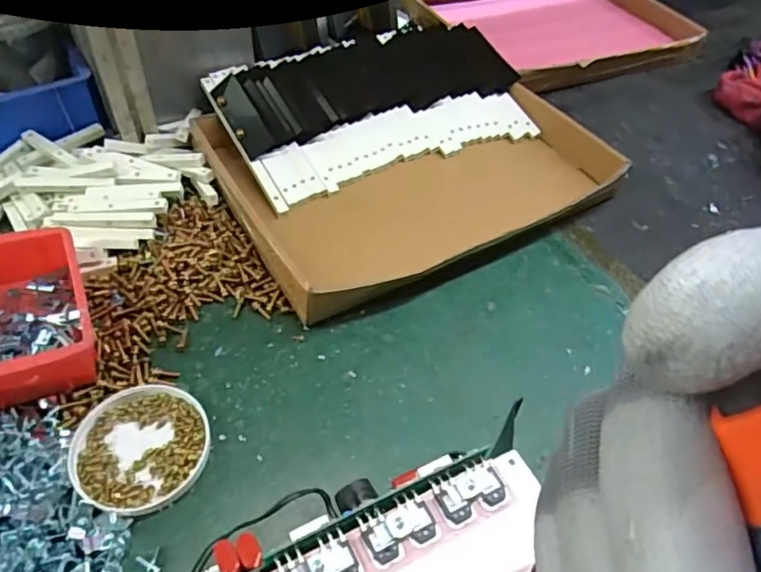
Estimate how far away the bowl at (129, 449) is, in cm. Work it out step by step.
Edge pixels: (68, 450), (210, 449)
Physical size ≈ 11.1 cm
Size in pixels = √((210 - 68)² + (450 - 449)²) = 142 px
Focal length ≈ 560 px
Depth = focal length · physical size / size in pixels = 560 · 11.1 / 142 = 43.8 cm
